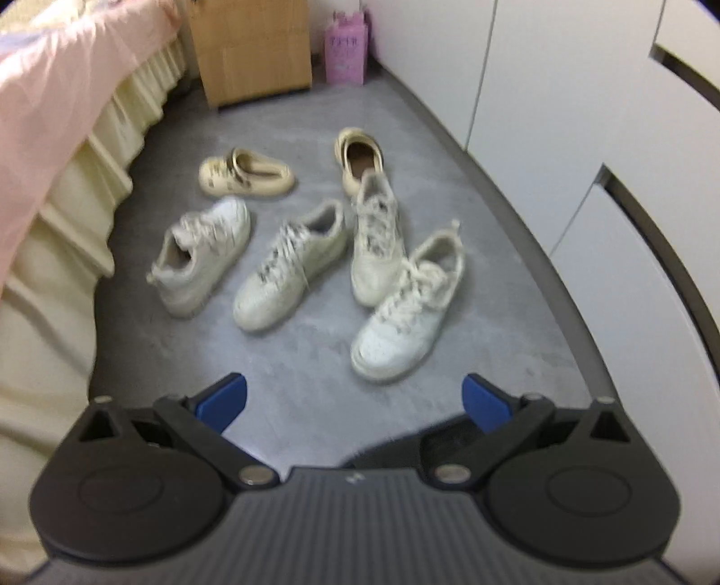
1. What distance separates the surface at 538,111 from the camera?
Maybe 46.1 centimeters.
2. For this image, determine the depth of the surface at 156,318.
Looks like 58.6 centimeters.
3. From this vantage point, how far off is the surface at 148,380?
51.7 centimeters or so.
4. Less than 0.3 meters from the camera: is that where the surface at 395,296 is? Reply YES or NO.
NO
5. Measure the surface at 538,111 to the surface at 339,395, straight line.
They're about 59.6 centimeters apart.
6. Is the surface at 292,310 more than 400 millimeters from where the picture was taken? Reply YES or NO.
YES
